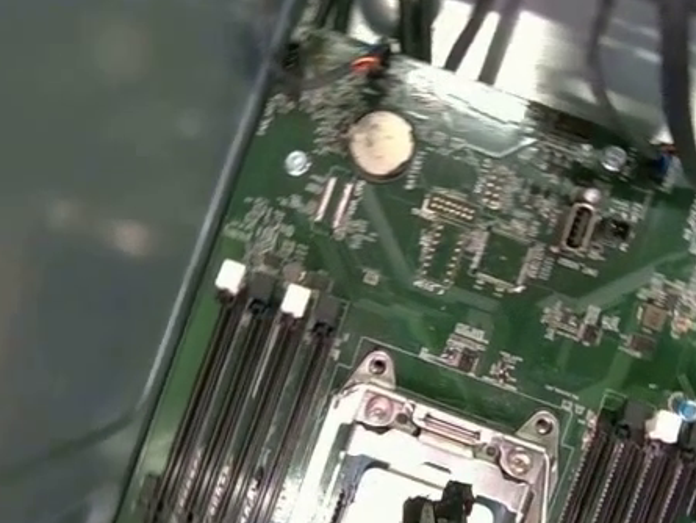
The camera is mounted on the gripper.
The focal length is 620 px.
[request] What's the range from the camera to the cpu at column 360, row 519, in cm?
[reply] 19.0 cm.
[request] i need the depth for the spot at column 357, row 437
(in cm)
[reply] 19.2 cm or so.
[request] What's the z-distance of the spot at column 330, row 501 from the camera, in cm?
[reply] About 19.6 cm from the camera.
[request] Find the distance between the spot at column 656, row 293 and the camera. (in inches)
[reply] Depth: 7.5 in.
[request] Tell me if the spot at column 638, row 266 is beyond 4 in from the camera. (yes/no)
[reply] Yes
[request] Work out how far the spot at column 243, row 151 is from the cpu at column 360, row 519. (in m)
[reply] It's about 0.122 m.
